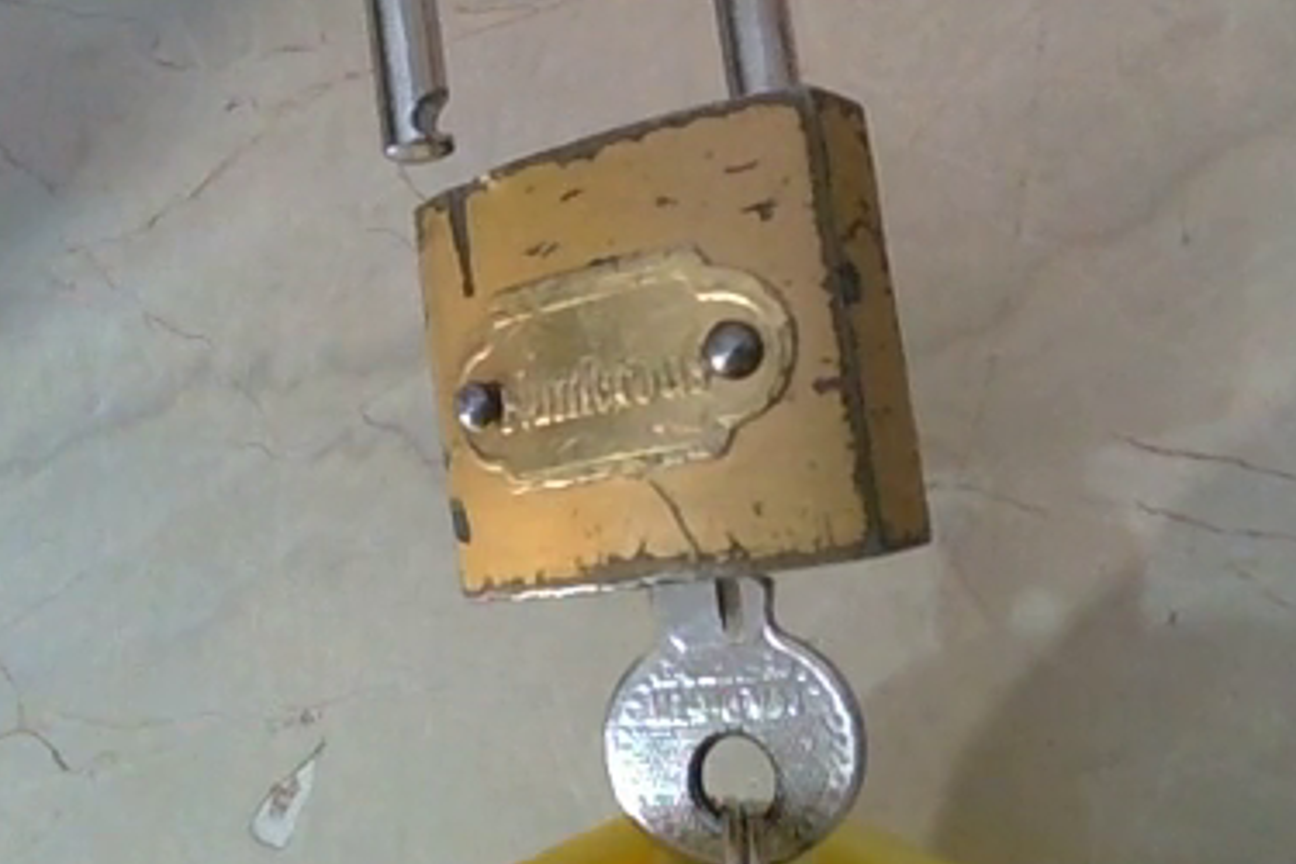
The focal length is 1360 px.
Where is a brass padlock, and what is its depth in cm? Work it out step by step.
Position in the image: (654, 302)
Edges: (438, 385), (892, 314)
Size in pixels = sqrt((892 - 438)^2 + (385 - 314)^2) = 460 px
Physical size: about 2.8 cm
Depth = focal length * physical size / size in pixels = 1360 * 2.8 / 460 = 8.3 cm
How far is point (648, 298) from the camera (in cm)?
7.6
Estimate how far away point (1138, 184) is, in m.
0.10
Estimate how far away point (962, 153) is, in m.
0.11
